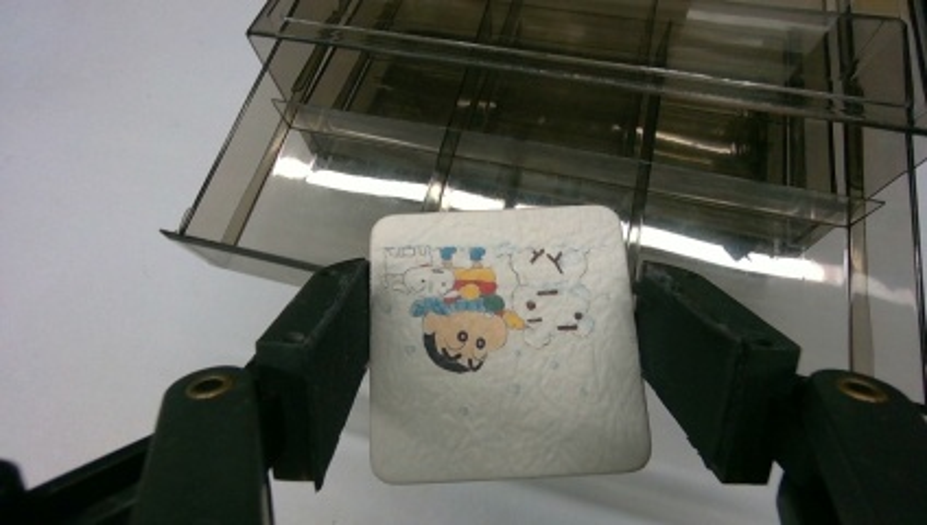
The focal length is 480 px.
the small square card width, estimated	51 mm
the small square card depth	90 mm
